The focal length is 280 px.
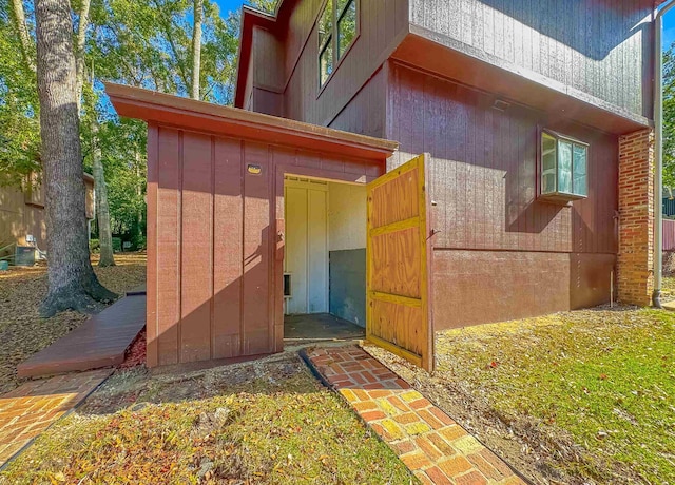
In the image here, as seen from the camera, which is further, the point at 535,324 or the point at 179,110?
the point at 535,324

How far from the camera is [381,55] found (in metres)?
3.76

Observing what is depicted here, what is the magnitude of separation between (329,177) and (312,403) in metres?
2.40

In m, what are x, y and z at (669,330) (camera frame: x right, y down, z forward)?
(4.60, 1.22, 3.94)

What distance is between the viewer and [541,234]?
192 inches

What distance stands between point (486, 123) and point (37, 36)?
7.36 metres

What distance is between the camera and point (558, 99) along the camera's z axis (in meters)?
4.58

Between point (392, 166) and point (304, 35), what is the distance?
5.00m

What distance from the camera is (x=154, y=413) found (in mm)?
2018

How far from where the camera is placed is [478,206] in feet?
14.1

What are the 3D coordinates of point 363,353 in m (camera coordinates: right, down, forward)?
(0.29, 1.24, 3.16)

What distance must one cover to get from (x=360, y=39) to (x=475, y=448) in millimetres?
5121

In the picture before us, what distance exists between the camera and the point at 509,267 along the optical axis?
456 cm

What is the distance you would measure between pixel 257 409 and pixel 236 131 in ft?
8.49

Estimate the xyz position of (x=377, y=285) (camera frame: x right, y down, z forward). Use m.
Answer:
(0.47, 0.50, 3.35)

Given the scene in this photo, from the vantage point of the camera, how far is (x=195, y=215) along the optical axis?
114 inches

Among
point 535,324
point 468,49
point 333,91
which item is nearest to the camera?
point 468,49

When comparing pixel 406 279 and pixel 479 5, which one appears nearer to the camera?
pixel 406 279

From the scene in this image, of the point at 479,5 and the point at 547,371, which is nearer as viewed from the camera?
the point at 547,371

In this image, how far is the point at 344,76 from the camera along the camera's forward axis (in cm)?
485

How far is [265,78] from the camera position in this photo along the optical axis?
8.13m

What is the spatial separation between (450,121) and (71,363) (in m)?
5.27

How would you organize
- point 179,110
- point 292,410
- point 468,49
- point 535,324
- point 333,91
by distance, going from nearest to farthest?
point 292,410
point 179,110
point 468,49
point 535,324
point 333,91
